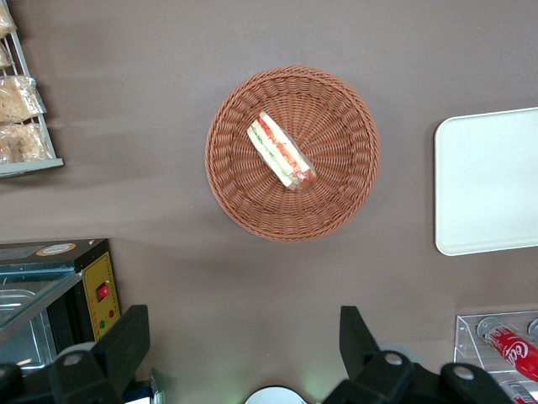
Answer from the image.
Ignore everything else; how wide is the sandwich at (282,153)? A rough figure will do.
2 inches
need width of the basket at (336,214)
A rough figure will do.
11 inches
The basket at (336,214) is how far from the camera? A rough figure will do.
23 inches
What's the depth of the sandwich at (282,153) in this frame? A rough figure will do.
20 inches
